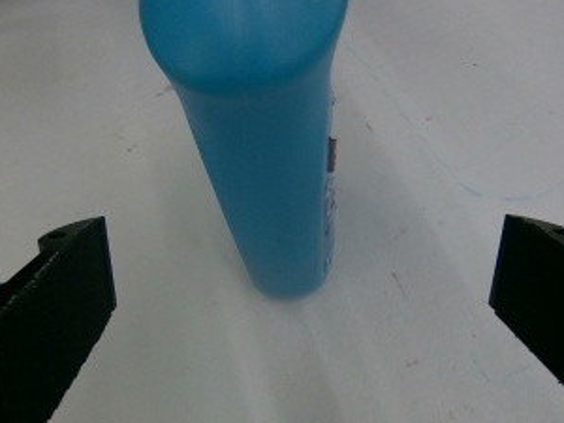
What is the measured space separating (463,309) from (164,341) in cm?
15.4

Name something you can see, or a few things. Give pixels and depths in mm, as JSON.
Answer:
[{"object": "upright blue bottle", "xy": [264, 141], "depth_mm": 106}]

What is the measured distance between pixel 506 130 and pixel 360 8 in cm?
15.4

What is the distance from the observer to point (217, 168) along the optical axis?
0.120 metres

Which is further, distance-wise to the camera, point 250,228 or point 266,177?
point 250,228

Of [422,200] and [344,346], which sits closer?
[344,346]

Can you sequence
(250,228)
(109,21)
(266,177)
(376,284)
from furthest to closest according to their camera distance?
(109,21) > (376,284) > (250,228) > (266,177)

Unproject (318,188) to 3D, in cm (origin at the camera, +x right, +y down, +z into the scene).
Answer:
(1.2, -0.8, 13.9)

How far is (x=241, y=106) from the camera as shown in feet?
0.304

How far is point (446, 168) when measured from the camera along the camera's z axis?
25.2cm

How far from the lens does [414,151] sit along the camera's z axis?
0.852ft

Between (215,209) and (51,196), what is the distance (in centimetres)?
11.4

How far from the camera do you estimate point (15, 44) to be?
348mm

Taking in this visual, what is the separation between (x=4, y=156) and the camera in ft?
0.932

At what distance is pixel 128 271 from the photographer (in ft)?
0.764

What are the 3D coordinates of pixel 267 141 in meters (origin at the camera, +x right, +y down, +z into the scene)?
(-0.004, -0.018, 0.106)

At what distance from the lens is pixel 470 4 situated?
1.060ft

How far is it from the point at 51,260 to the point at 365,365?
0.166 metres
